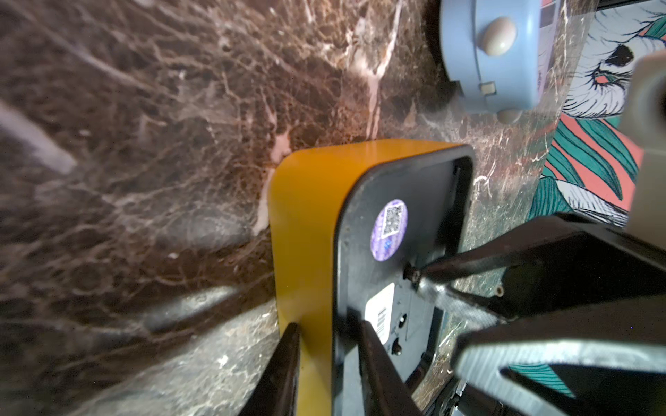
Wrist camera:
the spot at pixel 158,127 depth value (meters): 0.065
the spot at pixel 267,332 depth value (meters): 0.111
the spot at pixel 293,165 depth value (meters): 0.086
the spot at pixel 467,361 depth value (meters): 0.083
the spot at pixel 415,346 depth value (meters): 0.143
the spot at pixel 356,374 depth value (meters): 0.101
